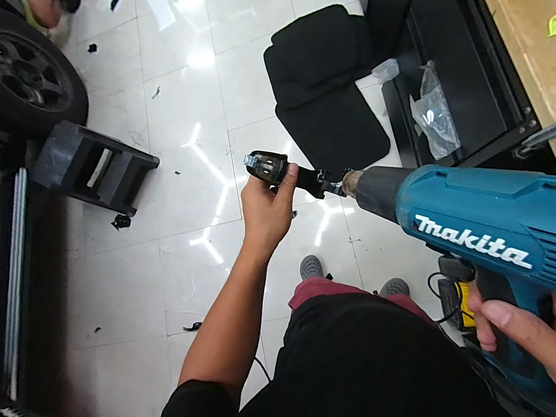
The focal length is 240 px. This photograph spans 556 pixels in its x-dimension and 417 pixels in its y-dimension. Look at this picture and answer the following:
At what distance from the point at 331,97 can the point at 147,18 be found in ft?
4.88

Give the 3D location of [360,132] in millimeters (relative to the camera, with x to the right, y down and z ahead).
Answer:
(461, -420, 1325)

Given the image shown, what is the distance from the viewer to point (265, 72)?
1.60m

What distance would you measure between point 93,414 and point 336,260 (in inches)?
72.31

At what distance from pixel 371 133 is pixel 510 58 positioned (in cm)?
79.9

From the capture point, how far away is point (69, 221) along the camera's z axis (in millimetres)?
1591

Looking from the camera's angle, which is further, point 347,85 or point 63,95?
point 63,95

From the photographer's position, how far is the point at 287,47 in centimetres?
141.7

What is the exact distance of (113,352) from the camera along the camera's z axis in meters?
1.51

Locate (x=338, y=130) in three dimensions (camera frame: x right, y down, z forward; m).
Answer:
(0.342, -0.443, 1.354)

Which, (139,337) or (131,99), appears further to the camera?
(131,99)

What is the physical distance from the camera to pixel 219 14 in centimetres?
161.9

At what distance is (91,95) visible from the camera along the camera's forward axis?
5.642 feet

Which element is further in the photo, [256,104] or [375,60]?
[256,104]

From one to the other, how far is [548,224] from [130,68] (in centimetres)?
216.9

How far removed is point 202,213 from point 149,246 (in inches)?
16.78

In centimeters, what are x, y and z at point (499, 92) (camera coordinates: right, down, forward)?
(52.0, -27.1, 55.9)

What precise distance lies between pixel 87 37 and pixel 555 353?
8.697ft

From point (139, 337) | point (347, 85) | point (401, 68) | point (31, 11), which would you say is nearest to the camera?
point (401, 68)

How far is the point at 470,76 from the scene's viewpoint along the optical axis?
0.70 metres

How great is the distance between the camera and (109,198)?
1462 mm

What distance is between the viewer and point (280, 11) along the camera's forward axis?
1.54 meters

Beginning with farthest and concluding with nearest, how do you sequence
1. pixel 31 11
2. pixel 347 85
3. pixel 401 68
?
pixel 31 11 > pixel 347 85 > pixel 401 68
